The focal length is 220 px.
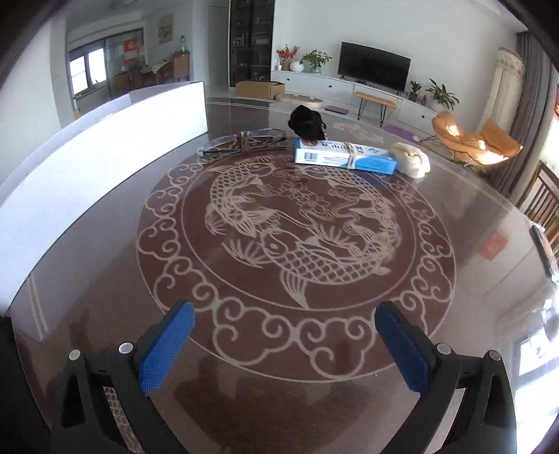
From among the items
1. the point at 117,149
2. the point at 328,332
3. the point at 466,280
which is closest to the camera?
the point at 328,332

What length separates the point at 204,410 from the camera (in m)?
0.09

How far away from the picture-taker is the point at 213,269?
6.27 inches

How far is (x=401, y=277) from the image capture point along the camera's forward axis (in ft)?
0.53

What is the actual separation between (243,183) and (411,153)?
228 millimetres

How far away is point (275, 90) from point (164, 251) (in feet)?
9.46

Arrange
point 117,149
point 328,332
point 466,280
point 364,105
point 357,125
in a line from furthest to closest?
point 364,105, point 357,125, point 117,149, point 466,280, point 328,332

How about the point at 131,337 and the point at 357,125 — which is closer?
the point at 131,337

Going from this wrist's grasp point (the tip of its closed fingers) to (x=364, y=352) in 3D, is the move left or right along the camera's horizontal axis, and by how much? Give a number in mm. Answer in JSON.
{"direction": "right", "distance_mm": 53}

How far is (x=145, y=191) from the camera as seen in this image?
222mm

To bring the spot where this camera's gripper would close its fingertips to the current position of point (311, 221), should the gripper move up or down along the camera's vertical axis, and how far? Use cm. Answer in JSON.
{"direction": "up", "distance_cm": 5.3}

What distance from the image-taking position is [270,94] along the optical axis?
2.28 metres

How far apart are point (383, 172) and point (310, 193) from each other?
4.99 inches

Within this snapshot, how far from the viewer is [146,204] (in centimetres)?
20.5

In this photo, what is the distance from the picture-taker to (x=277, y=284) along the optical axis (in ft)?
0.51

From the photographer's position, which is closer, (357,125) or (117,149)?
(117,149)

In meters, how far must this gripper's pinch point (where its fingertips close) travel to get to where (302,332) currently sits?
0.03

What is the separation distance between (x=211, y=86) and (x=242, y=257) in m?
4.50

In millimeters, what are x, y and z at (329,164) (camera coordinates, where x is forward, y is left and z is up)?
(265, -60, 99)

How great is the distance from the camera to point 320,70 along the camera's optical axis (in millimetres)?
2143

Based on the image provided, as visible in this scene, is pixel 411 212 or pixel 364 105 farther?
pixel 364 105

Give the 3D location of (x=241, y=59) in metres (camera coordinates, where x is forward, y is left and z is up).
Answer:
(2.398, 0.643, 2.789)

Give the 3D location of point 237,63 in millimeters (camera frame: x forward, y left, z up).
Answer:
(2461, 719, 2777)

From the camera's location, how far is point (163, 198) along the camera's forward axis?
212 millimetres

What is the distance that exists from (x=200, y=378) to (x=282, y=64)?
11.096ft

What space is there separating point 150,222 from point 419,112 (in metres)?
2.76

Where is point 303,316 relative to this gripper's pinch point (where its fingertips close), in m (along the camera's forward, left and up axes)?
(0.010, -0.012, -0.015)
